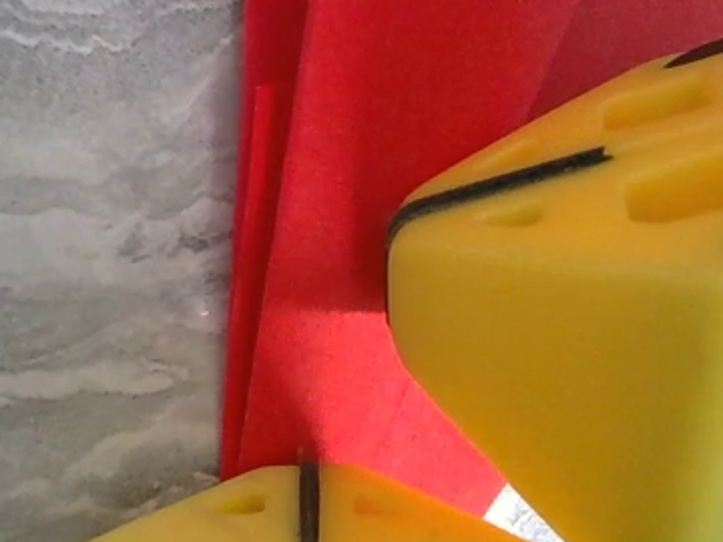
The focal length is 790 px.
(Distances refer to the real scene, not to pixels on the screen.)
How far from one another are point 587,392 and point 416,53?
3.7 centimetres

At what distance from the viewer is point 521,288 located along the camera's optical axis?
6.5cm

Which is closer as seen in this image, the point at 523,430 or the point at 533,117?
the point at 523,430

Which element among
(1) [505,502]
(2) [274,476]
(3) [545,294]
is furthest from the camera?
(1) [505,502]

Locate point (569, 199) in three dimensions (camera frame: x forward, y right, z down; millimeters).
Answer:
(68, 17, -6)

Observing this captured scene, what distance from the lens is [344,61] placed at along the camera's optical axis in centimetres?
7.4

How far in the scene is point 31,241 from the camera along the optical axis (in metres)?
0.07

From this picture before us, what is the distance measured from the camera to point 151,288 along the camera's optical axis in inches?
3.08

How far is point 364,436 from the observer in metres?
0.10

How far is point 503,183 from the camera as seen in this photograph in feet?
0.25

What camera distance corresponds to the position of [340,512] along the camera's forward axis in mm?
79

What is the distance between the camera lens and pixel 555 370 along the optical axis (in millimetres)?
65

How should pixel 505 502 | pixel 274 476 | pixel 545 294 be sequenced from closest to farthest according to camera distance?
pixel 545 294
pixel 274 476
pixel 505 502

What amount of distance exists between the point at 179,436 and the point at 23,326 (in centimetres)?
2.2

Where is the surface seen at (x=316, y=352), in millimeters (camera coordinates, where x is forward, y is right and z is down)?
(86, -5, 9)

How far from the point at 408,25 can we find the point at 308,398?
41 mm

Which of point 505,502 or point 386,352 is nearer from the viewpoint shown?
point 386,352

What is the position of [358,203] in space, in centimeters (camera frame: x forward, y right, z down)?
(8.1, 0.0, -0.7)

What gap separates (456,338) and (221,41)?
0.04 meters

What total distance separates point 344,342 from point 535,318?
0.03m

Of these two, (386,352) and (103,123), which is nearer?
(103,123)

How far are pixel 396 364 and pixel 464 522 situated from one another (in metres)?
0.02

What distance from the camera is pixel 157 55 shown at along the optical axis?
2.86 inches
